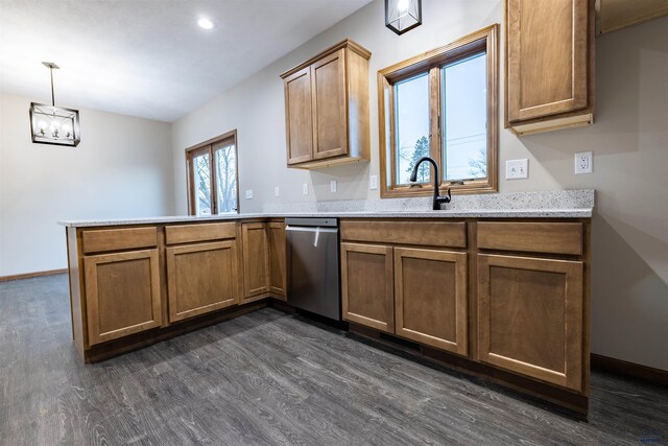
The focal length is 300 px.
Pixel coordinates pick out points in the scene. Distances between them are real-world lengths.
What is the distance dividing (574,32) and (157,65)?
3.90 metres

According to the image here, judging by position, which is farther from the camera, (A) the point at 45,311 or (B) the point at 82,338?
(A) the point at 45,311

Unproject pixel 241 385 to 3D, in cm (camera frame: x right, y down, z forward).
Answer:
(-50, 87, 163)

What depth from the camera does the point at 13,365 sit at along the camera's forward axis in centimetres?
191

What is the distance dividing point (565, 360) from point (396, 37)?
2390mm

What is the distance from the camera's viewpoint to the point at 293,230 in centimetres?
258

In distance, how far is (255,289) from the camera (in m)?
2.79

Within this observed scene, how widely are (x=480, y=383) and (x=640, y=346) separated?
85 centimetres

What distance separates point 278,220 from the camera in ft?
9.21

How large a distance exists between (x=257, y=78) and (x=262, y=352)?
321 centimetres

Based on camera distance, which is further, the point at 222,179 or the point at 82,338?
the point at 222,179

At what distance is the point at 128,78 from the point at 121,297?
318cm

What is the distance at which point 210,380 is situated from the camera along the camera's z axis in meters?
1.69

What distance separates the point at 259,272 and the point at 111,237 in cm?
121

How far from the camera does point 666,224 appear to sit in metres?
1.49

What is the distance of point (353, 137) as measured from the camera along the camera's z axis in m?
2.46

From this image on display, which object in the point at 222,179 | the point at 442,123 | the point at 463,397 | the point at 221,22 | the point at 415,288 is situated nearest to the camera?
the point at 463,397

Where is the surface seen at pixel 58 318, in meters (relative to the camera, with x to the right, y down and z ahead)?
(-2.51, 0.87, 2.77)

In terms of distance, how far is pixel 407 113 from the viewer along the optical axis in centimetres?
247

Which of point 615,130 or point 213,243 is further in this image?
point 213,243

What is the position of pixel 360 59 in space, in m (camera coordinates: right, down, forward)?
(0.22, -1.35, 2.50)

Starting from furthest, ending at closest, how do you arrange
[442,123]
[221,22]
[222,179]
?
1. [222,179]
2. [221,22]
3. [442,123]

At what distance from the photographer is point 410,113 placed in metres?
2.45
